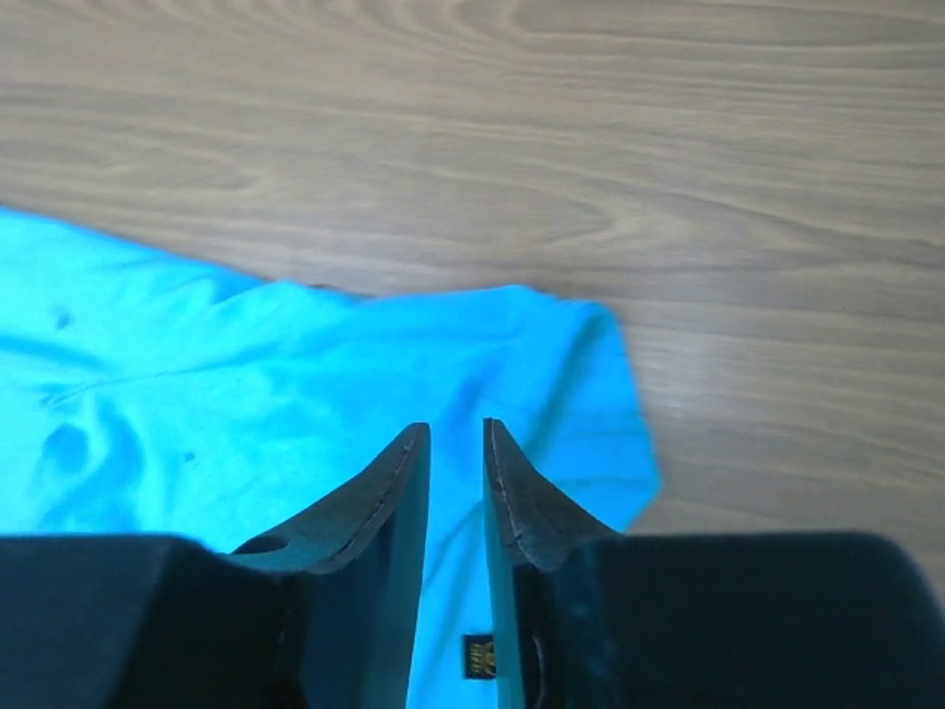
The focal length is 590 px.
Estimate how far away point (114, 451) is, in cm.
24.9
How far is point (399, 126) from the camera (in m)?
0.235
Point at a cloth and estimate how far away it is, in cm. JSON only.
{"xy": [188, 398], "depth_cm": 24.1}
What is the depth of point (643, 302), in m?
0.219
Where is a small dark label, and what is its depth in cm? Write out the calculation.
Pixel: (477, 646)
Endpoints: (479, 635), (479, 678)
Span in the image = 678 - 635 = 43 px
Physical span ≈ 1.7 cm
Distance = focal length * physical span / span in the image = 590 * 1.7 / 43 = 23.3 cm
